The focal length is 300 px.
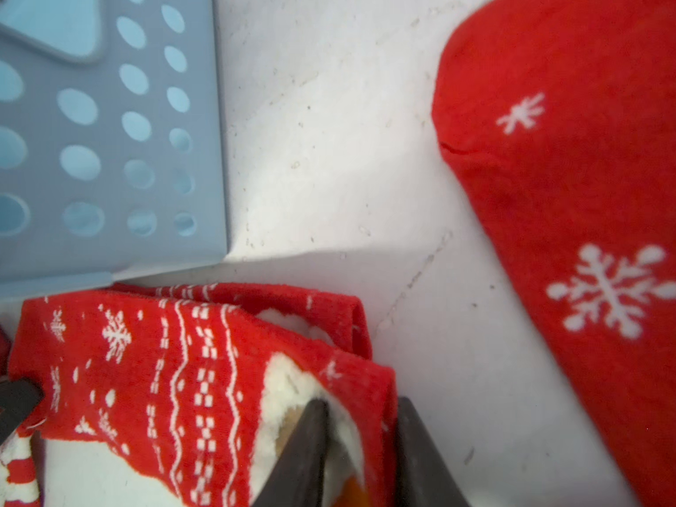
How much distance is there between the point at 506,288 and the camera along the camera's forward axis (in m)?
0.083

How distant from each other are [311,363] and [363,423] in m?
0.021

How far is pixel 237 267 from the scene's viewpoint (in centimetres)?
13.5

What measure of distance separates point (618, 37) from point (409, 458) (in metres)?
0.105

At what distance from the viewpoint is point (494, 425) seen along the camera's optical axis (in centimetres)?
8.6

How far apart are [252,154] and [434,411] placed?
115 millimetres

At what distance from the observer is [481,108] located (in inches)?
3.09

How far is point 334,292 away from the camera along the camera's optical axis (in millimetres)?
111

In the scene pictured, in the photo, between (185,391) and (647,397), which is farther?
(185,391)

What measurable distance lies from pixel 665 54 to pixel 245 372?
145mm

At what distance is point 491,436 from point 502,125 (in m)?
0.083

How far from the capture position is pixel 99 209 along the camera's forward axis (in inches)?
3.56

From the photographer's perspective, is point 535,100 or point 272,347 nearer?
point 535,100

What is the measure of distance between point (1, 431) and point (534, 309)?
0.283 m

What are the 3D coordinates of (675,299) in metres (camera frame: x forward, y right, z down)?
(0.062, 0.076, 0.010)

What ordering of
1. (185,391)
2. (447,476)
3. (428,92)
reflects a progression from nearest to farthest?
1. (447,476)
2. (428,92)
3. (185,391)

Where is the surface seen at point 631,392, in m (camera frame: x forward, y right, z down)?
(0.066, 0.069, 0.030)

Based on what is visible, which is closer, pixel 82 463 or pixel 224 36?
pixel 224 36

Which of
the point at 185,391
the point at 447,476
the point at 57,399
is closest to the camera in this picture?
the point at 447,476

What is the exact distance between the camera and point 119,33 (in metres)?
0.096

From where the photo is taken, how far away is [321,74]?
112mm

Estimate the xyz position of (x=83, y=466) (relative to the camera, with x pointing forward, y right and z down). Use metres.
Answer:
(0.207, -0.164, 0.128)

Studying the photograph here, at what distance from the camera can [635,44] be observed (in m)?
0.064
